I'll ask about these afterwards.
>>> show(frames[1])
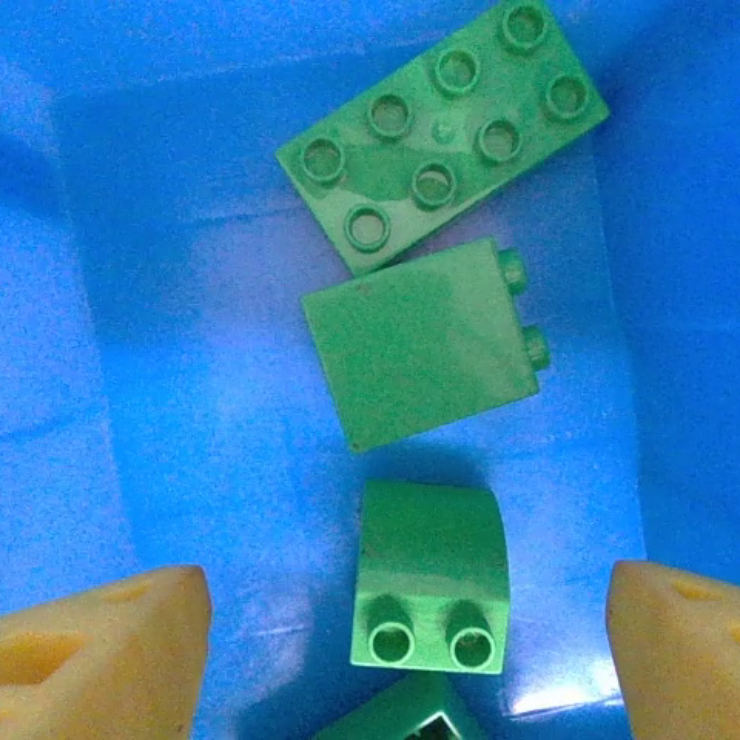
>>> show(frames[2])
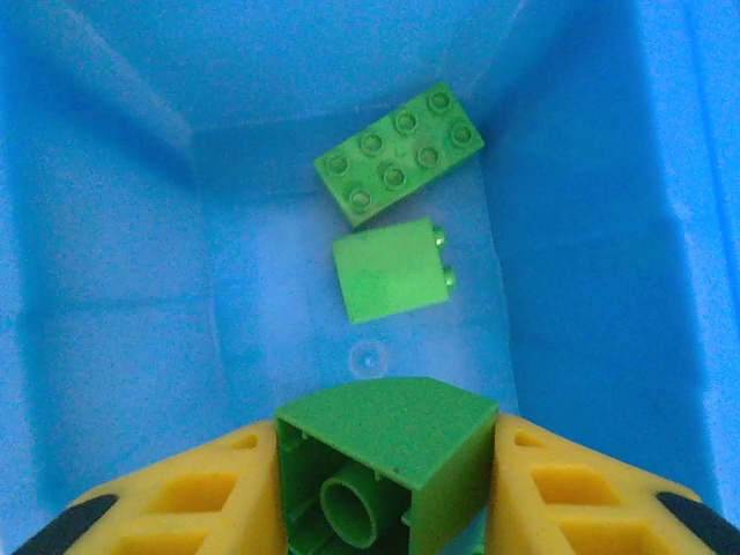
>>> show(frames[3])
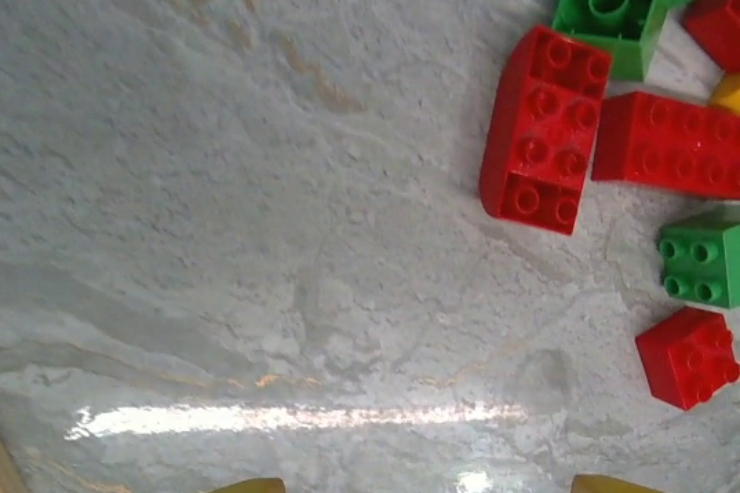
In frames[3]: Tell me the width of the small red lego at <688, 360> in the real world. about 3.8cm
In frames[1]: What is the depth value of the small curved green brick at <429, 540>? about 13.1cm
